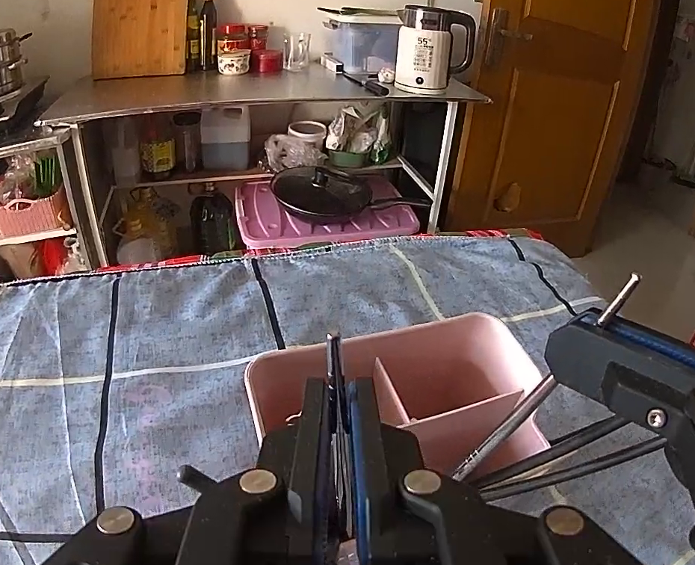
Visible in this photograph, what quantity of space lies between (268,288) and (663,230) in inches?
107.43

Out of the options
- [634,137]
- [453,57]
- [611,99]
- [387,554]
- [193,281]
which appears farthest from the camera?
[634,137]

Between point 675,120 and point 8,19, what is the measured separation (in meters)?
4.046

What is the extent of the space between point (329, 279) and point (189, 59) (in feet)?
3.742

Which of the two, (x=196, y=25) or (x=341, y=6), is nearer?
(x=196, y=25)

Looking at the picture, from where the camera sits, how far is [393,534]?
0.231 ft

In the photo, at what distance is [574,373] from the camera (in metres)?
0.114

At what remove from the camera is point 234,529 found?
6.8 cm

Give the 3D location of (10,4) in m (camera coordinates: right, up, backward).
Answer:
(-1.086, 0.890, -0.969)

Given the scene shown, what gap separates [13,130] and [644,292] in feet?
7.925

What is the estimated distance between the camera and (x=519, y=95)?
1.337 metres

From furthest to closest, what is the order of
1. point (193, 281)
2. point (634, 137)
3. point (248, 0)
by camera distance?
point (634, 137), point (248, 0), point (193, 281)

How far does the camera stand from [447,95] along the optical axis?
1164mm

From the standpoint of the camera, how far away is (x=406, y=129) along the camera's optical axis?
158.0cm

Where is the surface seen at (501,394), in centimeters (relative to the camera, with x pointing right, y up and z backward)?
(9.2, -6.7, -25.9)

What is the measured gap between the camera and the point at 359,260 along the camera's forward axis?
1.748 ft

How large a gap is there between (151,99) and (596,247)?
2015 millimetres

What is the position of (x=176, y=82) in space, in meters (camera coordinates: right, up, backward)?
(-0.490, 0.572, -1.167)

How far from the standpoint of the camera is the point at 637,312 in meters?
1.665

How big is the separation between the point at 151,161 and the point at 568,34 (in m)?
1.438

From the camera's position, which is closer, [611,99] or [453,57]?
[453,57]

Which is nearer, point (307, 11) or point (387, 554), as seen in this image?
point (387, 554)

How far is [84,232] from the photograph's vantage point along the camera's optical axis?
110.2cm
